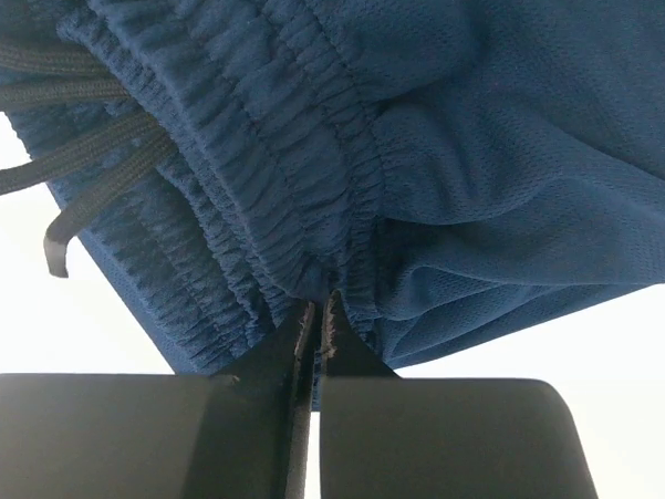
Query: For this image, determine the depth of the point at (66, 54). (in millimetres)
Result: 107
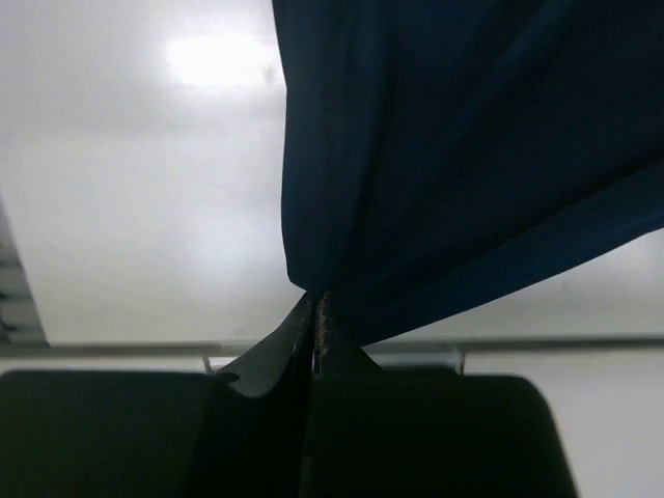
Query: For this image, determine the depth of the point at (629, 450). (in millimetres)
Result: 348
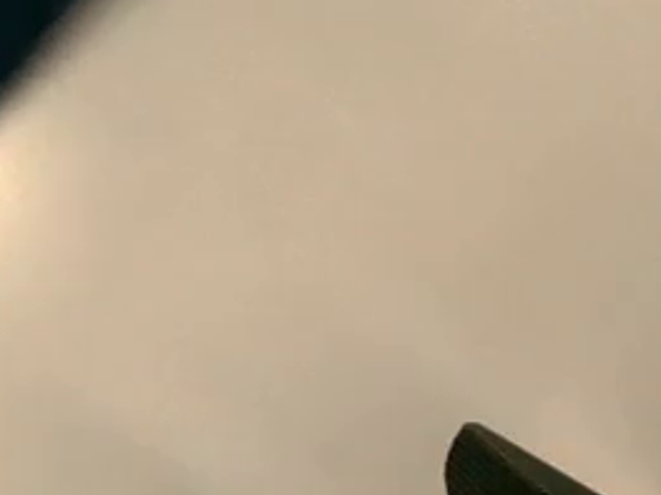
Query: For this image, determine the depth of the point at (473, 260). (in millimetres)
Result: 372
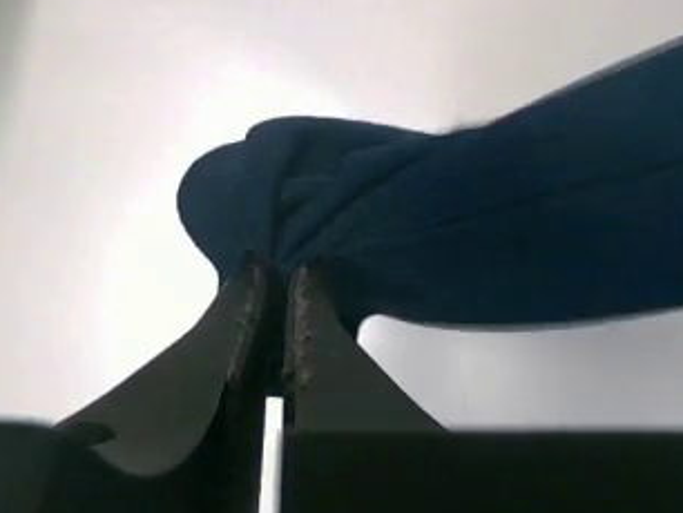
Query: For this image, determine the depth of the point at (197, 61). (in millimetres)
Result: 367
